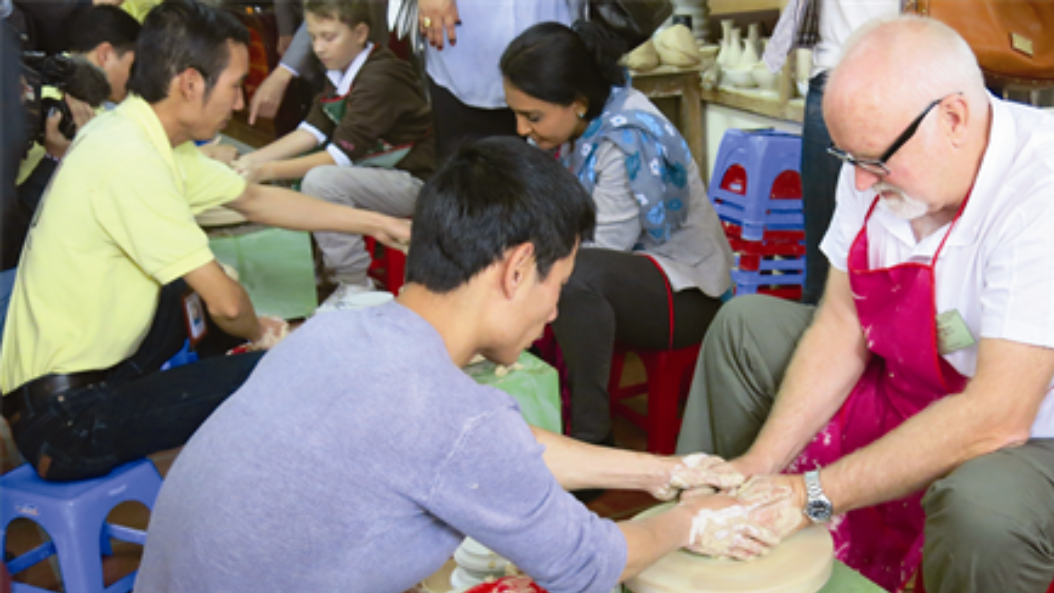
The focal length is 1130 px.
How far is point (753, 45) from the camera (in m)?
5.20
